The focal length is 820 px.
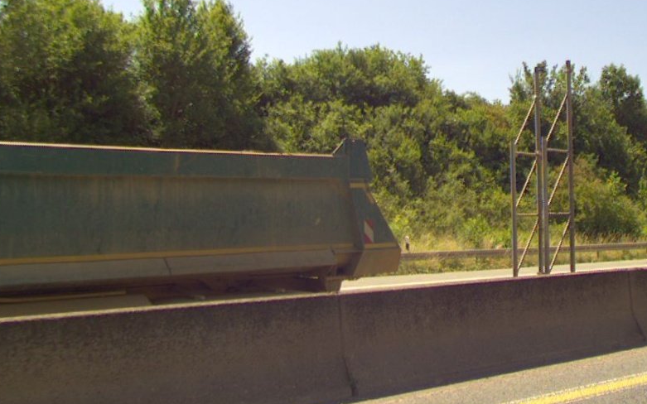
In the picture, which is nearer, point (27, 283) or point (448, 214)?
point (27, 283)

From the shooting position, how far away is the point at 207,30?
38217mm

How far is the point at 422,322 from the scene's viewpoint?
7.09 meters

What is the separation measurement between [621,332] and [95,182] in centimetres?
561

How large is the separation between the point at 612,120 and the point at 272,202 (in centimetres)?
4699

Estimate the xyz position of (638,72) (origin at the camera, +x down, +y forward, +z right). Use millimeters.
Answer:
(-8756, 55591, 22101)

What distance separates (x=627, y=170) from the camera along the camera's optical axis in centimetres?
5088

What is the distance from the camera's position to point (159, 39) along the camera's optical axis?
35.0 m

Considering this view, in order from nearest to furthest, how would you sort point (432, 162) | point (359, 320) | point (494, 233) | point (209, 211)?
point (359, 320) → point (209, 211) → point (494, 233) → point (432, 162)

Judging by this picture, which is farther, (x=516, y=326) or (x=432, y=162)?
(x=432, y=162)

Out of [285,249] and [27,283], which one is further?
[285,249]

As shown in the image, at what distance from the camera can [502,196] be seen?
132 feet

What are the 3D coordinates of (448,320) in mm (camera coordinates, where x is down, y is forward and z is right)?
(1017, 7247, 1122)

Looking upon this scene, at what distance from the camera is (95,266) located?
8269 mm

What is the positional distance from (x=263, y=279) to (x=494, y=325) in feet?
11.6

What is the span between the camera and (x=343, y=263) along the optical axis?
10298 millimetres

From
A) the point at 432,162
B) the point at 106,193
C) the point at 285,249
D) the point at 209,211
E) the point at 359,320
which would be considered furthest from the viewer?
the point at 432,162

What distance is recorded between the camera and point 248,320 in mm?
6160

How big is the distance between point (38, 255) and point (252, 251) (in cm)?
227

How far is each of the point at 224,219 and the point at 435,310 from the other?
2.88m

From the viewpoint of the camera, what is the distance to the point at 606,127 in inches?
2041

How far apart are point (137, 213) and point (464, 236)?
93.1 feet

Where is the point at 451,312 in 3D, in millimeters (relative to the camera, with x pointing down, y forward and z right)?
(956, 7338, 1167)
